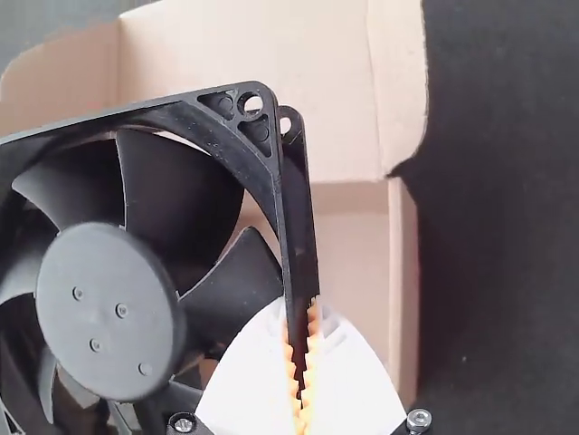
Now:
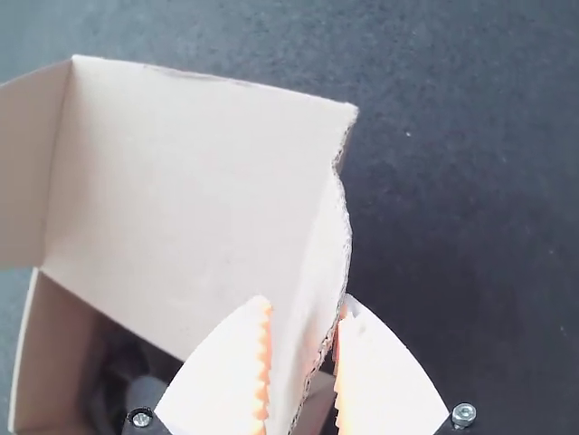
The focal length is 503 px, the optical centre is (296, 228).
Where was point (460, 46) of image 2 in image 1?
out of view
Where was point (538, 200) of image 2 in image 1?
[500, 31]
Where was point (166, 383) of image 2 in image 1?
[270, 278]
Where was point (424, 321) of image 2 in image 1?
[461, 138]
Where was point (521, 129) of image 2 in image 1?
out of view
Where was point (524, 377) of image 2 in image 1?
[556, 151]
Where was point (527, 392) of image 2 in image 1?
[565, 162]
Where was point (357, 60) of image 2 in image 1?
out of view
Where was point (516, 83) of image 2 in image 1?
out of view
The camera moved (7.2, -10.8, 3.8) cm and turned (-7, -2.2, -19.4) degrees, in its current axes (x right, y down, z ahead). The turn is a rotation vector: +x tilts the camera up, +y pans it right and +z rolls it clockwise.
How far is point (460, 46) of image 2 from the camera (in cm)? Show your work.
Match in image 1: out of view, so can't triangulate
Depth ≈ 28.7 cm
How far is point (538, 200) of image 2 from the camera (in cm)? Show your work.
Match in image 1: (500, 31)
Lens distortion: too large to triangulate
Depth ≈ 25.8 cm
